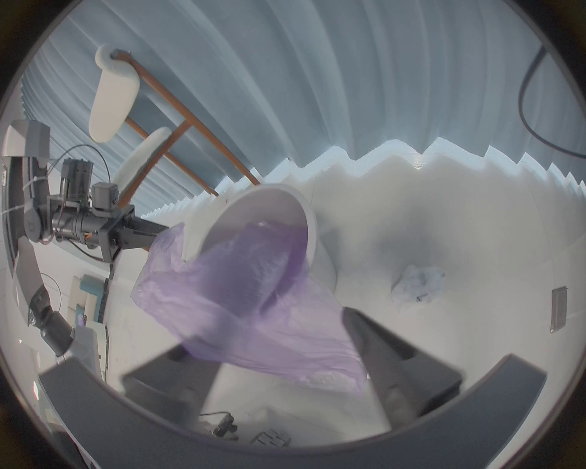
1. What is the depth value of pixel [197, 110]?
16.1 in.
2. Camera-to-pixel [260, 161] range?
24.4 in.
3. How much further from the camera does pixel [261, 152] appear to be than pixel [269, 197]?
13.4 in.
